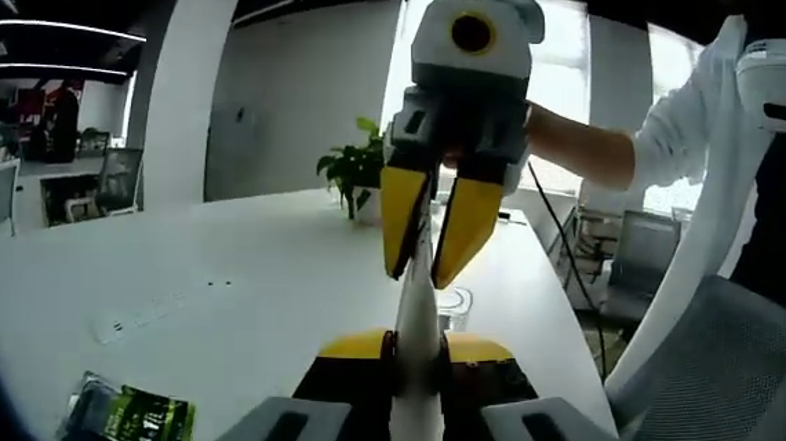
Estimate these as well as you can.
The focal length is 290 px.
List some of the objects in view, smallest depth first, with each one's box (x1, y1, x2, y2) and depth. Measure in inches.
green potted plant: [316, 117, 383, 223]; 36.8 in
gray mesh office chair: [600, 211, 681, 327]; 55.9 in

